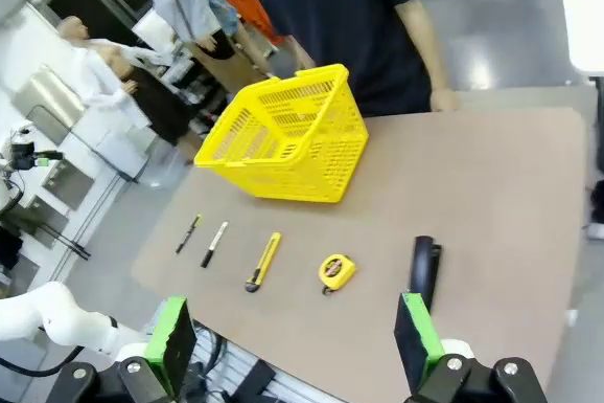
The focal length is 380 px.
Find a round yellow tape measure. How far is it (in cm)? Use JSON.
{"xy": [335, 270], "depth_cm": 66.5}
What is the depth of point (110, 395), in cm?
8.8
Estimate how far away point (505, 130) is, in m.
0.634
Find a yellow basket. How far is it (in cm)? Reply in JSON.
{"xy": [292, 120], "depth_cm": 97.1}
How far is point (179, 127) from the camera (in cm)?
251.0
